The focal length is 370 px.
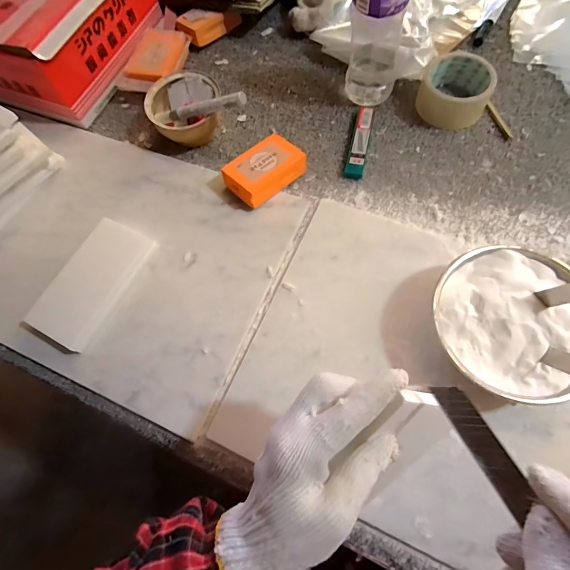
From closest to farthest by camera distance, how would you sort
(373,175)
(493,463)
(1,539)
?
(493,463)
(373,175)
(1,539)

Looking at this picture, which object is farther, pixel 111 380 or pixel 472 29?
pixel 472 29

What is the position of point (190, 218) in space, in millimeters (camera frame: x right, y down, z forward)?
(-118, -83, 463)

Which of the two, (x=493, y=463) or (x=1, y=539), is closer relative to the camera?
(x=493, y=463)

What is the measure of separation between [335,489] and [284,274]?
251 millimetres

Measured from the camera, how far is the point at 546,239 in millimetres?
428

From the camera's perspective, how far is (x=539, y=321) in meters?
0.340

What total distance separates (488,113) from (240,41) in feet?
1.303

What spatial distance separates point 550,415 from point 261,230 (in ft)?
1.155

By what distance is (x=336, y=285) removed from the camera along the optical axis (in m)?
0.419

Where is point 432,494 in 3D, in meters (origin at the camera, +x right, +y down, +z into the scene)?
(0.133, 0.189, 0.334)

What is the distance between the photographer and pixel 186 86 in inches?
19.93

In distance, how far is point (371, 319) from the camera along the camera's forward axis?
399 millimetres

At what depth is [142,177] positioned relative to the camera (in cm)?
48.9

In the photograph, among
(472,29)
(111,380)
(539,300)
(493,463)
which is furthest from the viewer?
(472,29)

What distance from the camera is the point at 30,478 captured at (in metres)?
1.119

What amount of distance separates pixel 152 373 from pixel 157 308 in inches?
2.87

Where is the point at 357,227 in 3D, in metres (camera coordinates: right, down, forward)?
(0.087, -0.068, 0.443)

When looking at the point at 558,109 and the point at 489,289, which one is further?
the point at 558,109

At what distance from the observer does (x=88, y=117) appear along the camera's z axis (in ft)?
1.791

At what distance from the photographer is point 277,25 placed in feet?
2.006

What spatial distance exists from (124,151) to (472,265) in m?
0.456

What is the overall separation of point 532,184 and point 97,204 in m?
0.547
